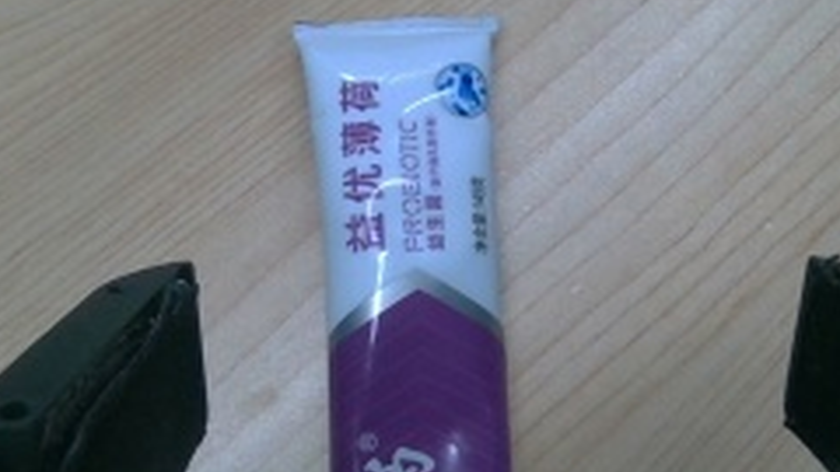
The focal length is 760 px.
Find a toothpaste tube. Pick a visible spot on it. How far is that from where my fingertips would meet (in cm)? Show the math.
Where the fingertips would meet: at (481, 309), depth ≈ 11.4 cm
Toothpaste tube: at (397, 71), depth ≈ 16.4 cm
Ahead = object depth - fingertip depth = 16.4 - 11.4 = 5.0 cm
Right of the fingertips ≈ -1.4 cm
Down from the fingertips ≈ -4.8 cm
Distance = sqrt(ahead^2 + right^2 + down^2) = sqrt(5.0^2 + (-1.4)^2 + (-4.8)^2) = 7.1 cm
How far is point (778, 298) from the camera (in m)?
0.16
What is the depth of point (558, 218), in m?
0.17
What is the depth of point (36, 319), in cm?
17.4
